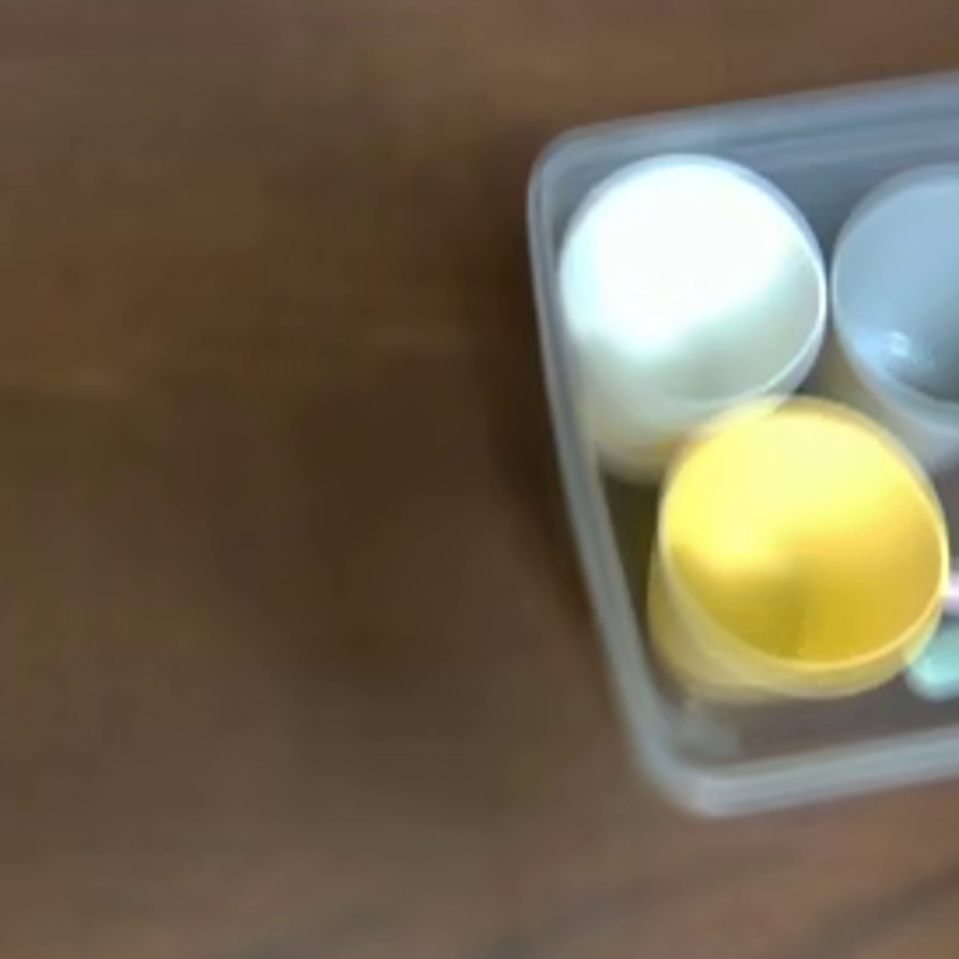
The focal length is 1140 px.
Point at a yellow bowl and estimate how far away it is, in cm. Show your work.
Location: (803, 565)
Endpoints: (799, 400), (799, 694)
Size in the image = 694 − 400 = 294 px
Real size ≈ 8.0 cm
Distance from the camera = focal length × real size / size in the image = 1140 × 8.0 / 294 = 31.0 cm
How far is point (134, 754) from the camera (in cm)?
36.2
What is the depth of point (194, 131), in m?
0.423
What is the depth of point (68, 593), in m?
0.375
